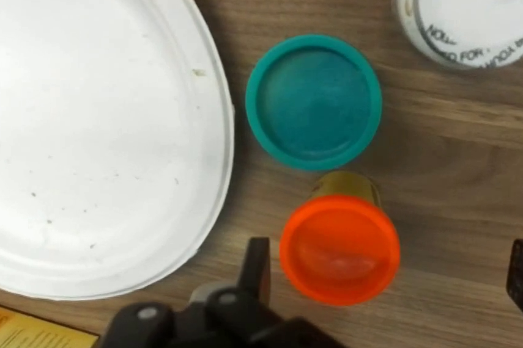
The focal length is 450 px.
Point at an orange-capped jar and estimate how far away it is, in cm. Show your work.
Pixel: (337, 251)
Endpoints: (282, 269), (388, 216)
Span in the image = sqrt((388 - 282)**2 + (269 - 216)**2) = 119 px
Actual span ~ 4.6 cm
Distance = focal length * actual span / span in the image = 450 * 4.6 / 119 = 17.4 cm
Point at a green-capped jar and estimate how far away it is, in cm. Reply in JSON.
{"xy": [313, 102], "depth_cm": 16.8}
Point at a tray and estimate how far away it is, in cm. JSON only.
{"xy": [73, 122], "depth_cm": 23.8}
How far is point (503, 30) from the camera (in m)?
0.121
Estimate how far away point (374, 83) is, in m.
0.159
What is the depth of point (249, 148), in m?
0.234
